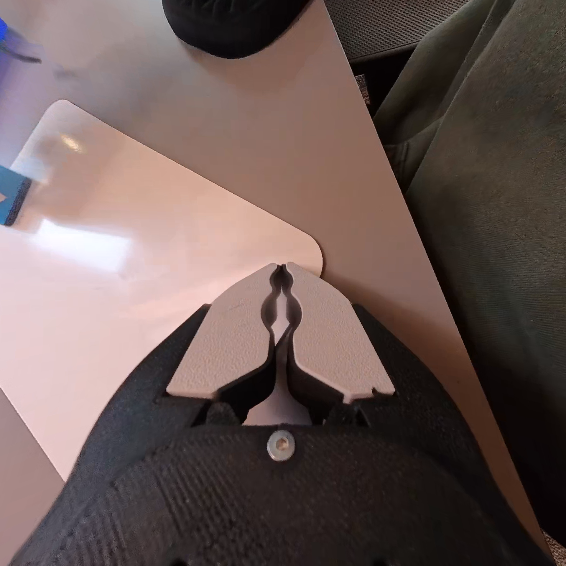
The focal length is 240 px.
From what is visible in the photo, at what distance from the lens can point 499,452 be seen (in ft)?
0.362

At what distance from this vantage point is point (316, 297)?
0.100 meters

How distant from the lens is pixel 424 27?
0.763 feet

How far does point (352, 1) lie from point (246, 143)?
0.776 ft

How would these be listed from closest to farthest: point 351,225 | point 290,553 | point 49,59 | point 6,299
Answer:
point 290,553 → point 351,225 → point 6,299 → point 49,59

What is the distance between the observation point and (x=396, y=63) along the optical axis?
0.802 feet

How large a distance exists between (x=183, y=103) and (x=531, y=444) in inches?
11.85

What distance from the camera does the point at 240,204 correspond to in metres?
0.165

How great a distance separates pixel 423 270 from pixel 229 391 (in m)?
0.119

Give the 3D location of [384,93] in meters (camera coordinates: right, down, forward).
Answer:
(0.116, -0.217, 0.271)

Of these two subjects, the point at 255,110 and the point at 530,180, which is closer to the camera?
the point at 530,180

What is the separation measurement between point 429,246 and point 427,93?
0.124m

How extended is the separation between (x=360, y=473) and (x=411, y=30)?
363 mm

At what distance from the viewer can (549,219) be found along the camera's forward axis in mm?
85

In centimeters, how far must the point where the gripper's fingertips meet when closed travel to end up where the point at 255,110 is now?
12.4

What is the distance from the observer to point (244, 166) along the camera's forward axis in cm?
17.0

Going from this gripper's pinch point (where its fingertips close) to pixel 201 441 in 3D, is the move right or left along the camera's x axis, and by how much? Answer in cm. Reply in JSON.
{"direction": "left", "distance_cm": 1.7}

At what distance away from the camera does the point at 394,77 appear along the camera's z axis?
0.257m

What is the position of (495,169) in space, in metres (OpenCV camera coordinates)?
(0.091, -0.049, 0.102)

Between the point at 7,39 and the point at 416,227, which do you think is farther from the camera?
the point at 7,39

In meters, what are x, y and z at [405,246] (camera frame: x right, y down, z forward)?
(0.070, -0.020, 0.135)

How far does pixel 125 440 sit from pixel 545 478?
0.525ft

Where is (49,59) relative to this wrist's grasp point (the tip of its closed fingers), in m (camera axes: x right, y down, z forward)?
(-0.248, -0.229, 0.108)

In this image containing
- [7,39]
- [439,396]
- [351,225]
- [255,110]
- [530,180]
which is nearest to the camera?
[439,396]

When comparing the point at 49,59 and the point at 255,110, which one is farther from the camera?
the point at 49,59

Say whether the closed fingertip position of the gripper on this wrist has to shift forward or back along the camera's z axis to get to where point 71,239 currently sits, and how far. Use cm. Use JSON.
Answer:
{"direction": "forward", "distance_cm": 5.7}

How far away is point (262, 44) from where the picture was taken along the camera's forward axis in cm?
17.9
